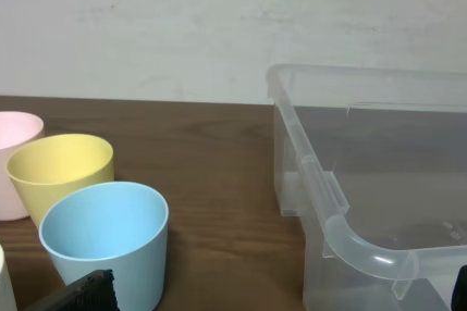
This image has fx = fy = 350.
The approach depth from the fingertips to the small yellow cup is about 20.8 cm.
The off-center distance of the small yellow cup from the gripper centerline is 19.4 cm to the left.
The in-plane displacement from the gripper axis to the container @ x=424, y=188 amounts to 18.0 cm to the right and 14.9 cm down.
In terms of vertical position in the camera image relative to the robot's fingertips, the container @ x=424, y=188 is further up.
